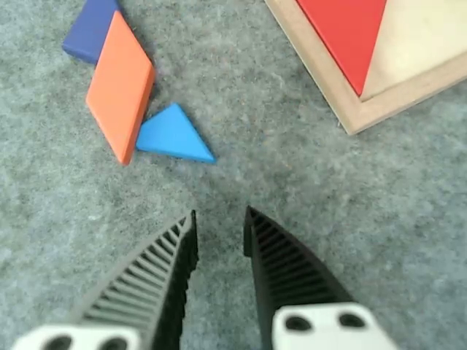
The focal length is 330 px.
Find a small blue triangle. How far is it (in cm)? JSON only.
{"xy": [171, 136], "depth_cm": 14.9}
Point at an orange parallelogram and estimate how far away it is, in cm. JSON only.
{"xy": [119, 82], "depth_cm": 14.7}
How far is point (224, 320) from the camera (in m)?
0.140
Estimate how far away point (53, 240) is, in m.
0.150
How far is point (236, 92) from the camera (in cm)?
16.4
